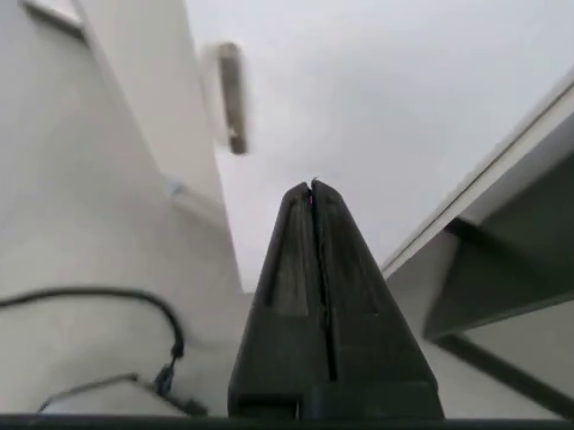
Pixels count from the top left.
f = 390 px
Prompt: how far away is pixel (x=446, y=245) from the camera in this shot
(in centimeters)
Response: 116.7

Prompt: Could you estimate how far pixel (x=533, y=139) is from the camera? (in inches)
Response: 15.2

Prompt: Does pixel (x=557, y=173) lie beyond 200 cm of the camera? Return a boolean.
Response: False

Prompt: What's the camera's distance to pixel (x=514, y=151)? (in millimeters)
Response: 410

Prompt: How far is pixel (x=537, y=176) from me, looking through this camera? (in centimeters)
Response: 85.2

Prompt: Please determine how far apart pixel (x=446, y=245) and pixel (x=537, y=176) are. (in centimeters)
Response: 36.7

